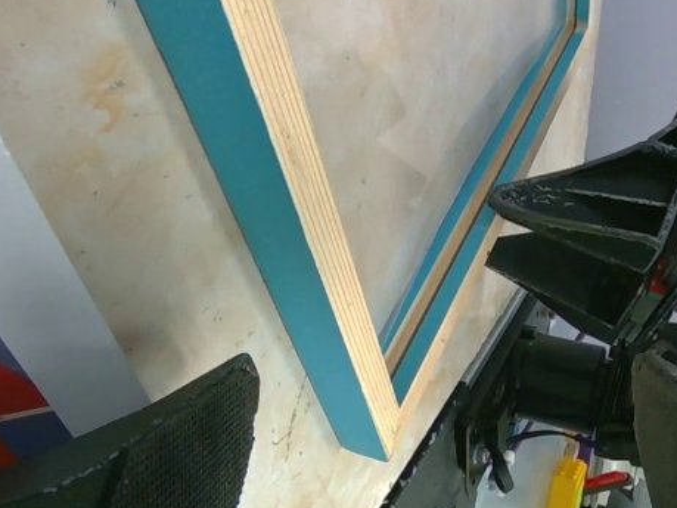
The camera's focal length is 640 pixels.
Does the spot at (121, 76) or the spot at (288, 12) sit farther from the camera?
The spot at (288, 12)
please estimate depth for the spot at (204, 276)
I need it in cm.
16.1 centimetres
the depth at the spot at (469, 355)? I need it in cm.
37.2 centimetres
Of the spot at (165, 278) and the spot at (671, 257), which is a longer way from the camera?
The spot at (671, 257)
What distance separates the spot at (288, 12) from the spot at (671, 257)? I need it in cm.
18.9 centimetres
